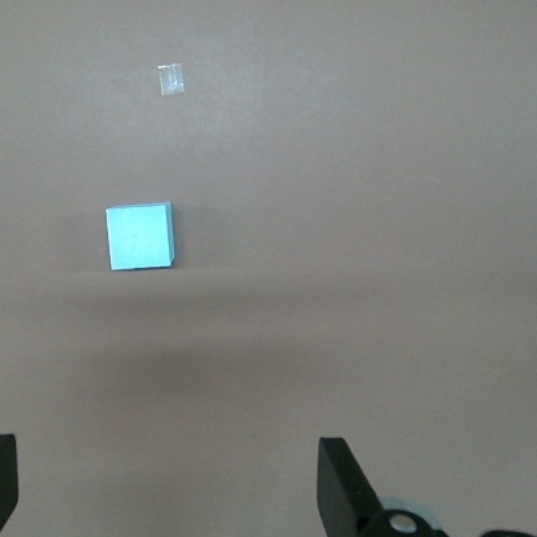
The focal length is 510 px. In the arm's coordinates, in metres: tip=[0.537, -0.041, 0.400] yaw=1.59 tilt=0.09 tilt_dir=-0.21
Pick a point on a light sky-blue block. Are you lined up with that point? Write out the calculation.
Light sky-blue block: at (140, 231)
Where the gripper would land: (200, 245)
Error right in the picture: about -0.058 m
Error up in the picture: about 0.024 m
Picture right, in the arm's axes = (cos(yaw), sin(yaw)) = (cos(1.59), sin(1.59)) = (-0.019, 1.000)
Picture up, in the arm's axes = (-sin(yaw), cos(yaw)) = (-1.000, -0.019)
Move = error right * picture right + error up * picture up = -0.058 * (-0.019, 1.000) + 0.024 * (-1.000, -0.019) = (-0.023, -0.058) m
New position = tip + move = (0.537, -0.041) + (-0.023, -0.058) = (0.514, -0.099) m
Length of the move = sqrt((-0.023)^2 + (-0.058)^2) = 0.062 m
Lined up (within 0.02 m)? 0.062 >= 0.02, so no
